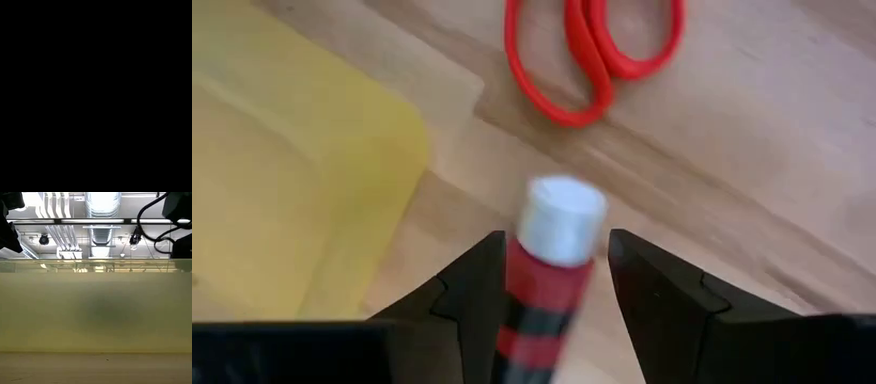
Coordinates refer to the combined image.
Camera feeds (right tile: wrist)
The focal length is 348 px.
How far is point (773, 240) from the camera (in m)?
0.132
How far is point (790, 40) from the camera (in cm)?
10.8
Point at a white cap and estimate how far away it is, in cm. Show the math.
Pixel: (561, 218)
Opposite edges: (551, 263), (572, 176)
Apparent size = √((572 − 551)² + (263 − 176)²) = 89 px
True size ≈ 3.4 cm
Depth = focal length × true size / apparent size = 348 × 3.4 / 89 = 13.3 cm
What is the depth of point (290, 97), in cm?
14.7
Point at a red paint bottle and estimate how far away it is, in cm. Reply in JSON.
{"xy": [540, 299], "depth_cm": 13.2}
